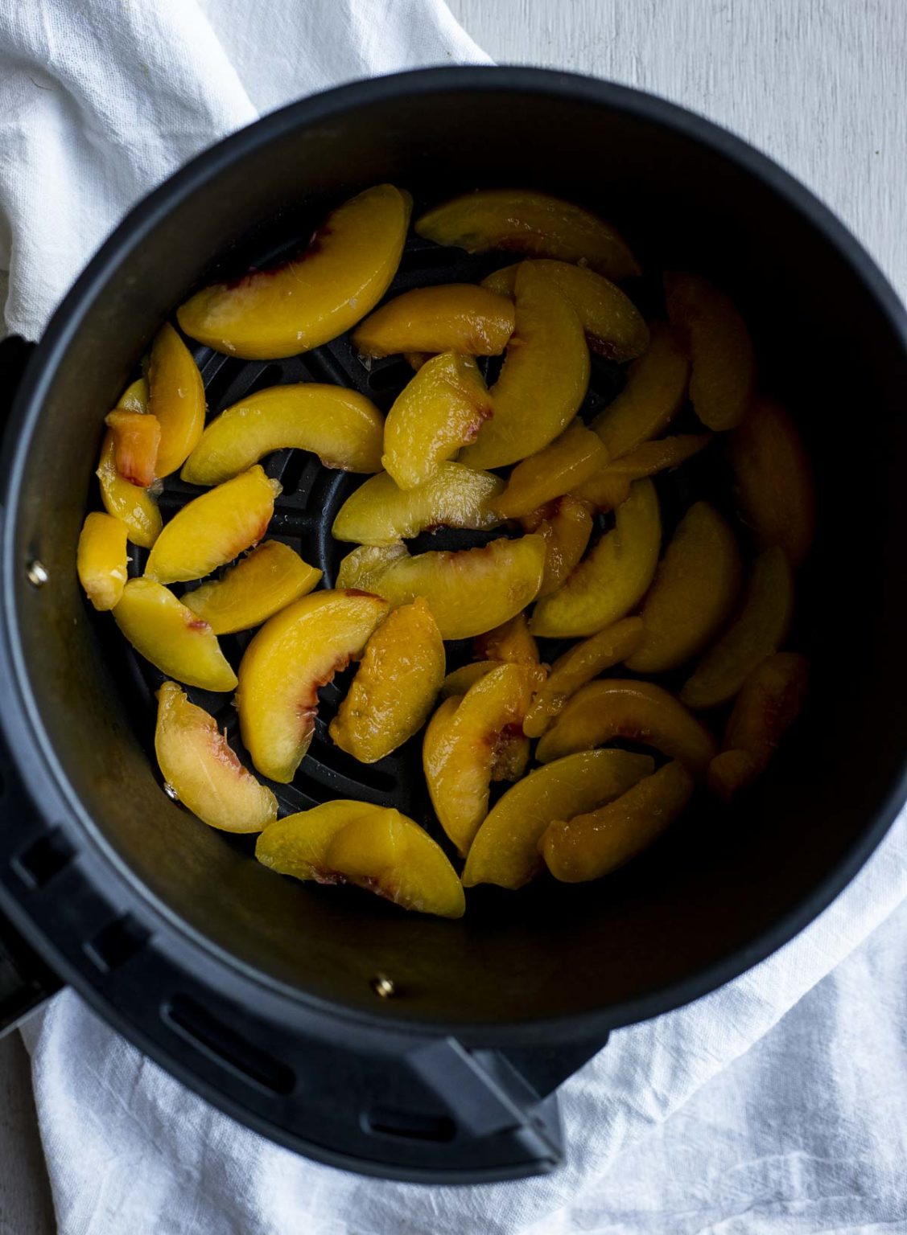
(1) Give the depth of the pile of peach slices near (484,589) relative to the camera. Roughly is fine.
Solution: I'd say 51 cm.
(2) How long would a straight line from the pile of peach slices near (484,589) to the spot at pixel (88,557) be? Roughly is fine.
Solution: My estimate is 11 cm.
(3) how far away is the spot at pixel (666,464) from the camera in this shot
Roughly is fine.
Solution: Looks like 51 cm.
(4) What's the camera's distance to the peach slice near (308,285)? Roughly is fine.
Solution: Its depth is about 49 cm.
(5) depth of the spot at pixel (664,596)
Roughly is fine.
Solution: It's about 51 cm away.
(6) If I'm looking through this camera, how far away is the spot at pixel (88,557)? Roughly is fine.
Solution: 49 cm from the camera.
